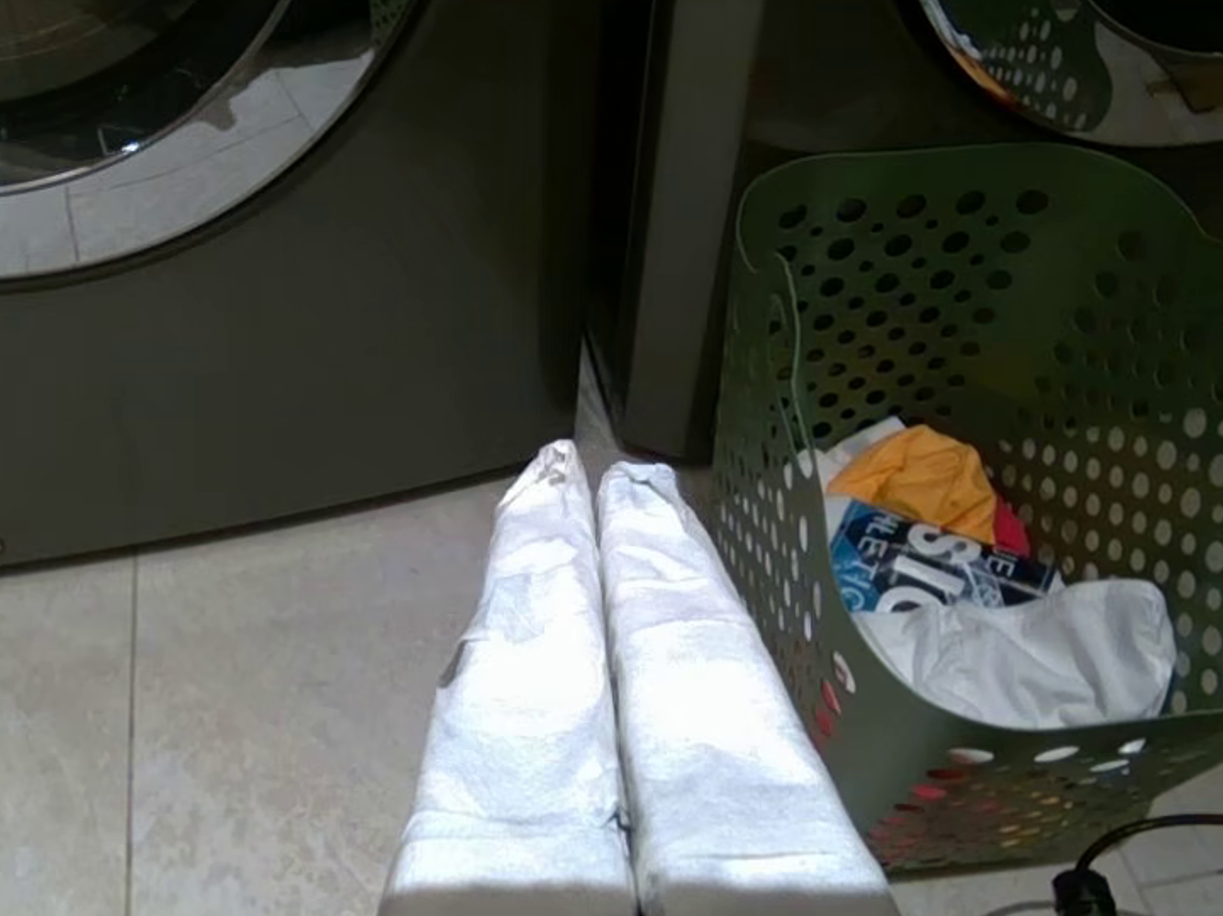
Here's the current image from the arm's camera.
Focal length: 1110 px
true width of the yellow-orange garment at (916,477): 99 millimeters
